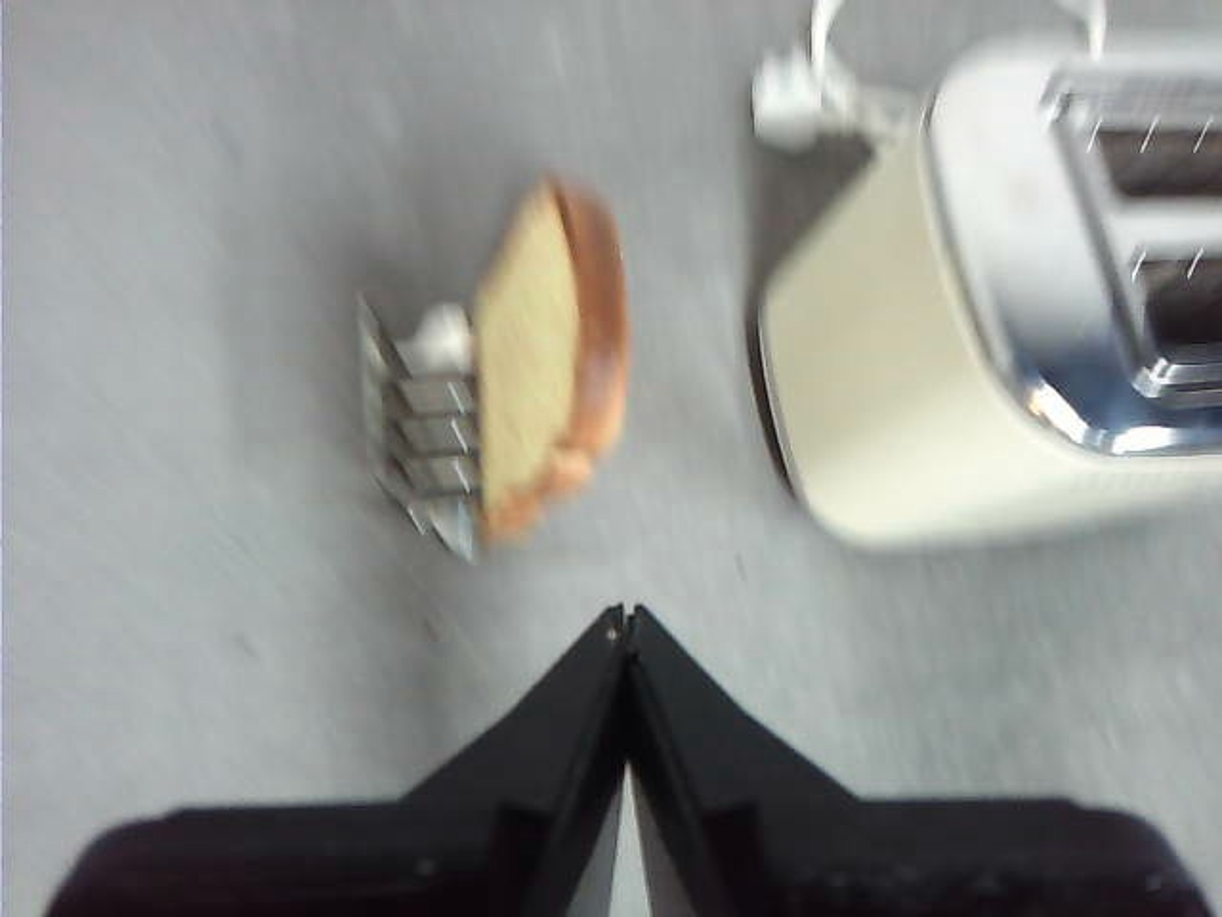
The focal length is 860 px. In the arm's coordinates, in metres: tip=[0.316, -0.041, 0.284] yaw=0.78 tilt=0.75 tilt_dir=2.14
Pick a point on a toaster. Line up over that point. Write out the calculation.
Toaster: pixel (990, 333)
Going straight down, the gripper lands at: (508, 754)
Error right in the image ≈ 0.132 m
Error up in the image ≈ 0.118 m
Image right, in the arm's axes = (cos(yaw), sin(yaw)) = (cos(0.78), sin(0.78)) = (0.711, 0.703)
Image up, in the arm's axes = (-sin(yaw), cos(yaw)) = (-0.703, 0.711)
Move = error right * image right + error up * image up = 0.132 * (0.711, 0.703) + 0.118 * (-0.703, 0.711) = (0.011, 0.177) m
Target = tip + move = (0.316, -0.041) + (0.011, 0.177) = (0.327, 0.136) m
Length of the move = sqrt(0.011^2 + 0.177^2) = 0.177 m
Lined up already (within 0.02 m)? 0.177 >= 0.02, so no
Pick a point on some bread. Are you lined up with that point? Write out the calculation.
Bread: pixel (548, 300)
Going straight down, the gripper lands at: (508, 754)
Error right in the image ≈ 0.001 m
Error up in the image ≈ 0.151 m
Image right, in the arm's axes = (cos(yaw), sin(yaw)) = (cos(0.78), sin(0.78)) = (0.711, 0.703)
Image up, in the arm's axes = (-sin(yaw), cos(yaw)) = (-0.703, 0.711)
Move = error right * image right + error up * image up = 0.001 * (0.711, 0.703) + 0.151 * (-0.703, 0.711) = (-0.105, 0.108) m
Target = tip + move = (0.316, -0.041) + (-0.105, 0.108) = (0.211, 0.067) m
Length of the move = sqrt((-0.105)^2 + 0.108^2) = 0.151 m
Lined up (within 0.02 m)? 0.151 >= 0.02, so no
